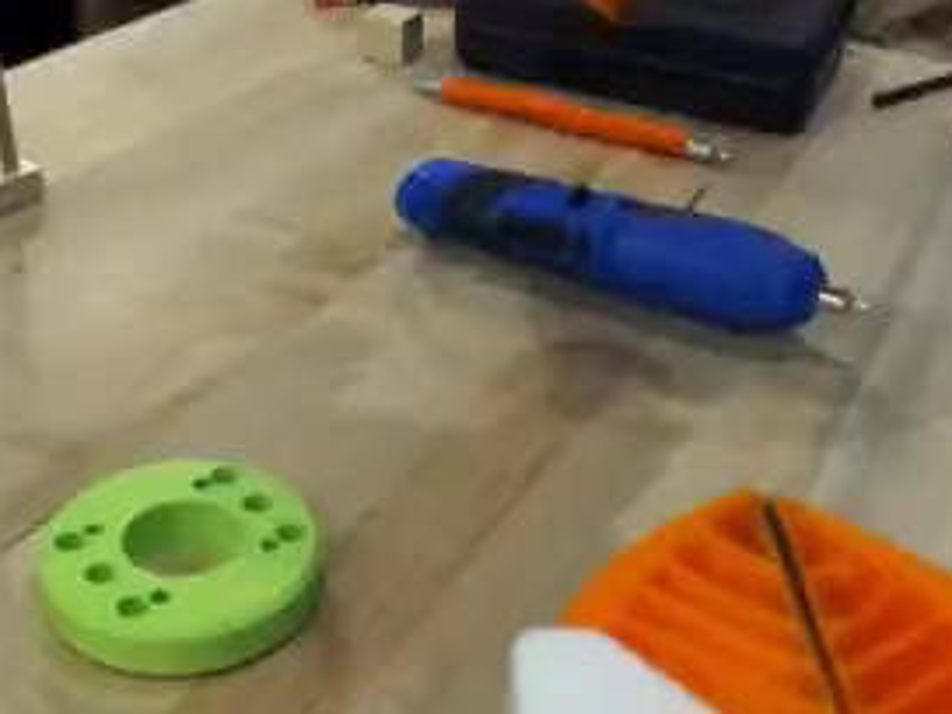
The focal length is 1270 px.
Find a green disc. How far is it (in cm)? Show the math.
Position in the image: (176, 579)
Edges: (40, 570), (316, 570)
Apparent size = 316 - 40 = 276 px
True size: about 8.5 cm
Depth = focal length * true size / apparent size = 1270 * 8.5 / 276 = 39.1 cm
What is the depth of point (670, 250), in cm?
56.1
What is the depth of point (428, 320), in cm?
56.9
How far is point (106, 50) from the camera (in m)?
0.827
